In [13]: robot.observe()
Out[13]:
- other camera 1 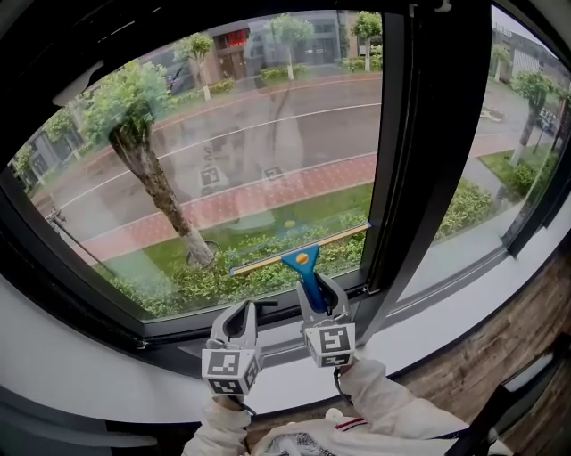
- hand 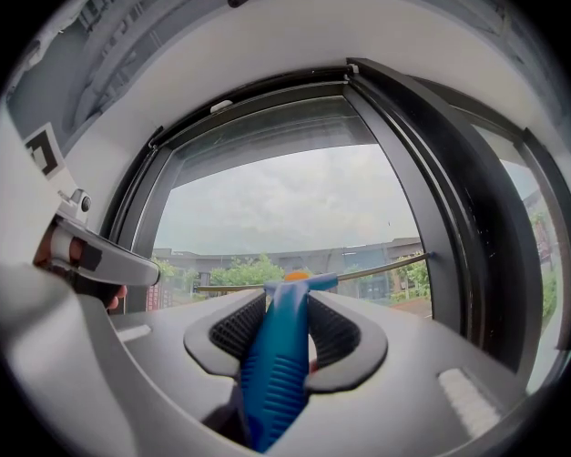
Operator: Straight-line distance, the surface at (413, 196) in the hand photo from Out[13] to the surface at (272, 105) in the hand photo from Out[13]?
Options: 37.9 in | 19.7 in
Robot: 19.7 in
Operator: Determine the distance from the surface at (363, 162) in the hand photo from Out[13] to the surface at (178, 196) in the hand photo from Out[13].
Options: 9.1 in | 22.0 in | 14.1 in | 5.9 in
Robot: 22.0 in
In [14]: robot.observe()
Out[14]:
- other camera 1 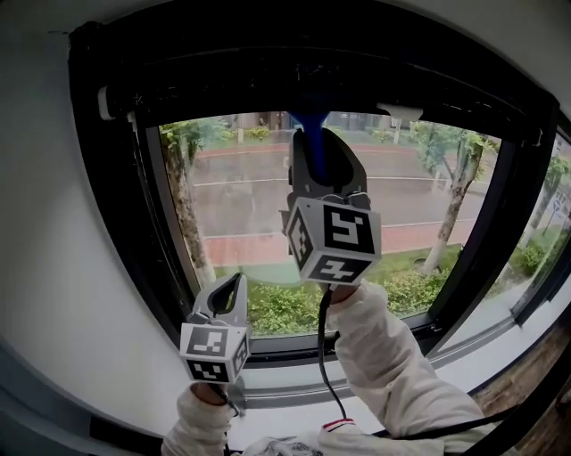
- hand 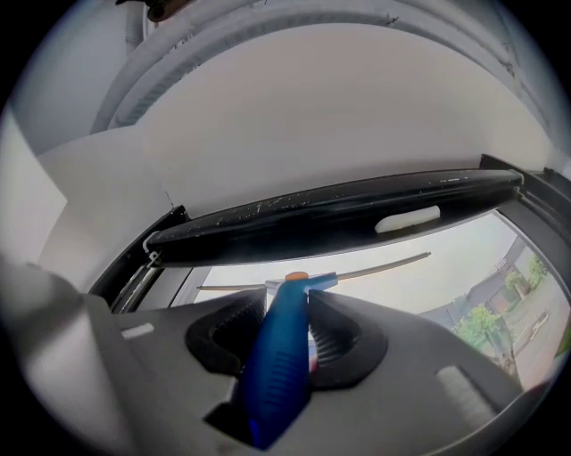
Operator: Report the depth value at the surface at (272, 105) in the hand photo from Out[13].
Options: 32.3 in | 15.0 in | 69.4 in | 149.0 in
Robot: 15.0 in
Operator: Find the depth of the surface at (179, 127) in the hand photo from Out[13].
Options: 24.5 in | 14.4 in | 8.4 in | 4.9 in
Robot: 14.4 in
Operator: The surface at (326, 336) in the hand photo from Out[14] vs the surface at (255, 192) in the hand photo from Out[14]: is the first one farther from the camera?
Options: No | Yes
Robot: No
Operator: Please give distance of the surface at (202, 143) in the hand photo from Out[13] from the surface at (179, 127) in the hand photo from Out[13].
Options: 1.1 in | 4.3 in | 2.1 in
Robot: 4.3 in
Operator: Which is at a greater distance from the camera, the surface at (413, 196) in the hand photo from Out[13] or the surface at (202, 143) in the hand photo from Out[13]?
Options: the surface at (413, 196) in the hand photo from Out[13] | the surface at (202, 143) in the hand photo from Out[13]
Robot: the surface at (202, 143) in the hand photo from Out[13]
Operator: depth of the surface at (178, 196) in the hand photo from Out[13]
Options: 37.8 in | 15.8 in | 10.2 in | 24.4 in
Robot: 15.8 in
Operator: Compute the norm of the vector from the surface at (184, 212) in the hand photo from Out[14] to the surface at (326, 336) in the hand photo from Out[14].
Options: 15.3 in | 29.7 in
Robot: 15.3 in
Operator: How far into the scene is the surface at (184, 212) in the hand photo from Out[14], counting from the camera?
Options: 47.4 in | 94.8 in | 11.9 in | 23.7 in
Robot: 11.9 in
